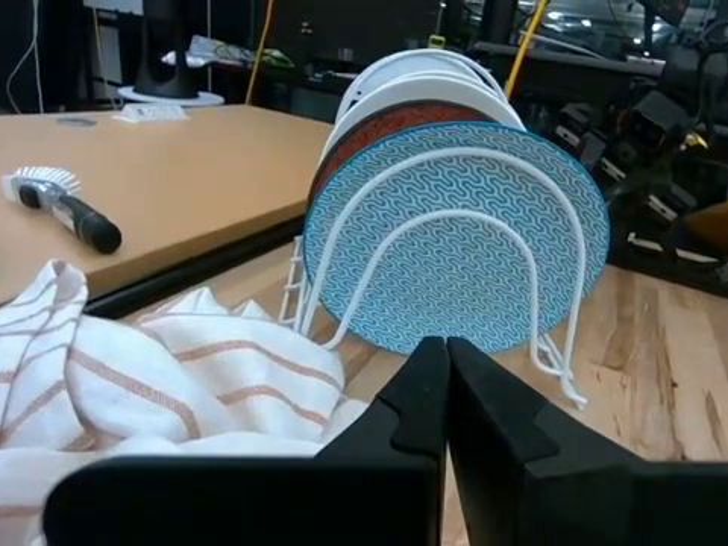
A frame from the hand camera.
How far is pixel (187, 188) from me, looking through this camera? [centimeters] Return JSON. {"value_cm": 81.4}
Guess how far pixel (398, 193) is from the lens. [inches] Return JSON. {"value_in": 13.4}
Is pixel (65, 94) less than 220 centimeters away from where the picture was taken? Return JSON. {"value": false}
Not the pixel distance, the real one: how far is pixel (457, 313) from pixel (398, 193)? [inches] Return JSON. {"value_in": 4.2}
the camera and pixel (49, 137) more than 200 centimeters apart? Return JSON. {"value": false}
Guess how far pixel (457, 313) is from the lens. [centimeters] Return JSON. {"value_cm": 38.1}
